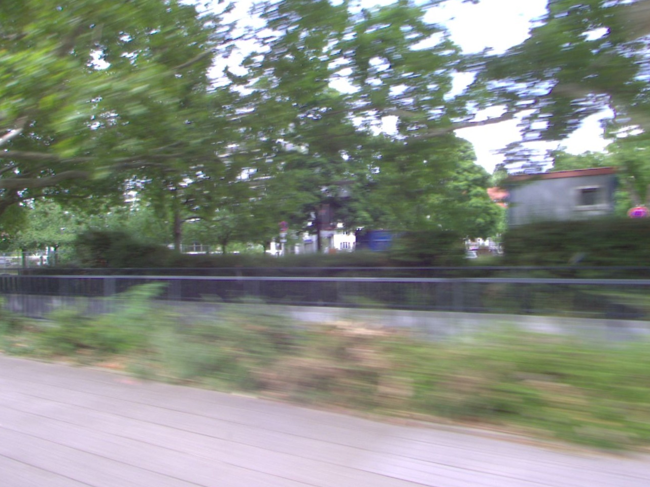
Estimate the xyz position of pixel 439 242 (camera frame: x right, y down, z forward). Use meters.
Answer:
(2.47, -0.01, 10.88)

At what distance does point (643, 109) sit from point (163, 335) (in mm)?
5320

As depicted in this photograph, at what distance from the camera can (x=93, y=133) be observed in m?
7.00

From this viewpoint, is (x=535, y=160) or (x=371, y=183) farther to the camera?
(x=371, y=183)

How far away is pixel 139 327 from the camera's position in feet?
18.9

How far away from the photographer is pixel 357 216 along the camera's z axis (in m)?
28.2

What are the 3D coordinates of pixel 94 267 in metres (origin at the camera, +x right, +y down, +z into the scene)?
(-8.18, 0.82, 17.32)

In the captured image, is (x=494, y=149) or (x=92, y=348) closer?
(x=92, y=348)

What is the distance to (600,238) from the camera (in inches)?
375

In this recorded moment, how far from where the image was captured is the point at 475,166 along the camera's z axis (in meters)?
48.7

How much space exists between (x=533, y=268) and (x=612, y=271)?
158 cm

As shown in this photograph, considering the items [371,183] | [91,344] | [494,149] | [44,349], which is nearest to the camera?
[91,344]

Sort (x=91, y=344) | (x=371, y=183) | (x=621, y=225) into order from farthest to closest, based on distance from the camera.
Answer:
(x=371, y=183) → (x=621, y=225) → (x=91, y=344)

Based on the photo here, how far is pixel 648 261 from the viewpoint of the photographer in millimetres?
9234

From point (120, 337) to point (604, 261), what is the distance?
28.2 ft

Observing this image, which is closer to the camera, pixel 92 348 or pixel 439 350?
pixel 92 348

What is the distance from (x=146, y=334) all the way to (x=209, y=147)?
331 inches

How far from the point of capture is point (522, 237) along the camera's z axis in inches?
423

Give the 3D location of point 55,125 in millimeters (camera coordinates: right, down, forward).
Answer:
(-3460, -1448, 6283)

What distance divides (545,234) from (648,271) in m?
1.86

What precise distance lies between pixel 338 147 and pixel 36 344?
710cm

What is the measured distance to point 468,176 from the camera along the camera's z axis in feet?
156

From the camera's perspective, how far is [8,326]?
28.0ft
